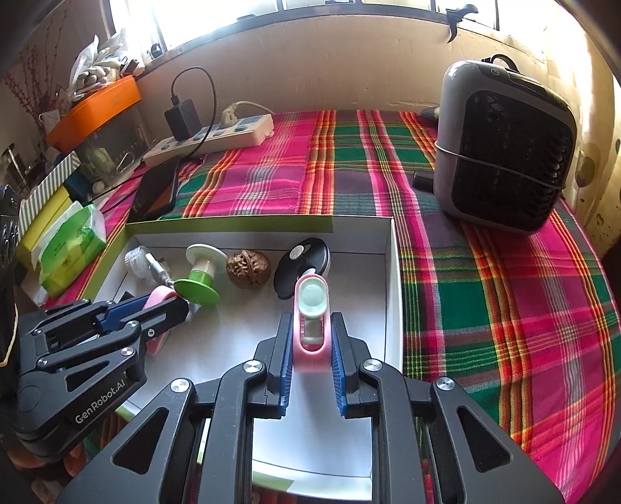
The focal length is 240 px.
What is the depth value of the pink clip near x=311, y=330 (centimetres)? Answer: Approximately 11.0 cm.
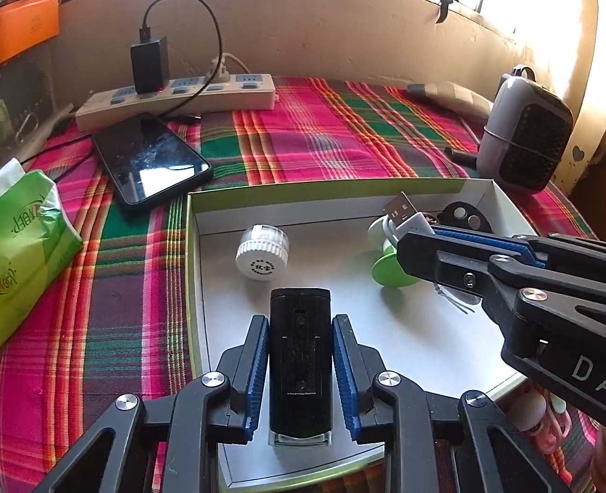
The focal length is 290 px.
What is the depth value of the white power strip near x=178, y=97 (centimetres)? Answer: Approximately 27.2 cm.
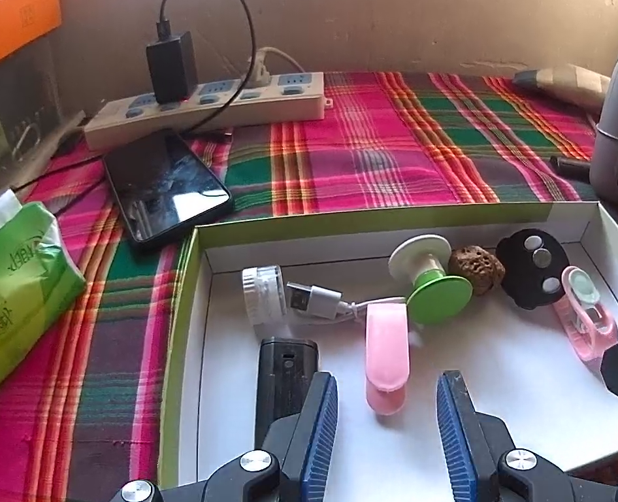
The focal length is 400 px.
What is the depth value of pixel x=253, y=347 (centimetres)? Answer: Approximately 19.0 cm.
